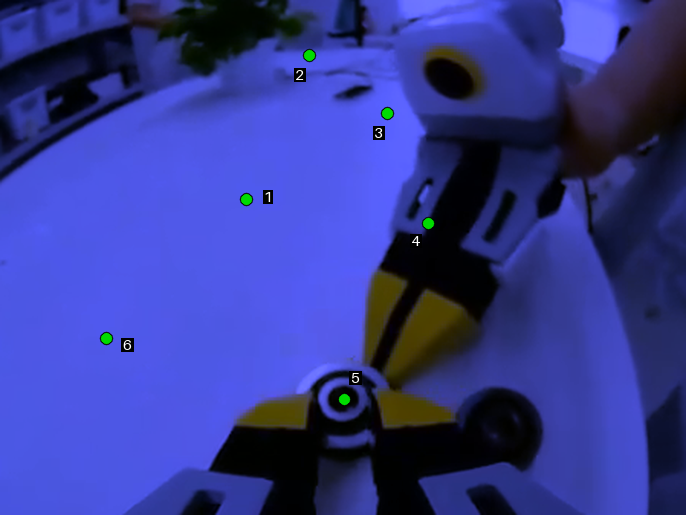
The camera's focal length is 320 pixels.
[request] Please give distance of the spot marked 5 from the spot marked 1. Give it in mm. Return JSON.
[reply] {"estimate_mm": 209}
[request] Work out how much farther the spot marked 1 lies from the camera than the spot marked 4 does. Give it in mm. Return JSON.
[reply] {"estimate_mm": 131}
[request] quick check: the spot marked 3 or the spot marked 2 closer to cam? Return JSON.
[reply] {"estimate": "spot marked 3"}
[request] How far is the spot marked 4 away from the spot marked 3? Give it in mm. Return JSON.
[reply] {"estimate_mm": 379}
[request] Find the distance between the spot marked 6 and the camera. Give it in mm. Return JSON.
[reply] {"estimate_mm": 163}
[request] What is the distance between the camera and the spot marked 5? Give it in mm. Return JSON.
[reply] {"estimate_mm": 126}
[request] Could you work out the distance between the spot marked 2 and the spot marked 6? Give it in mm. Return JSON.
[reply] {"estimate_mm": 1370}
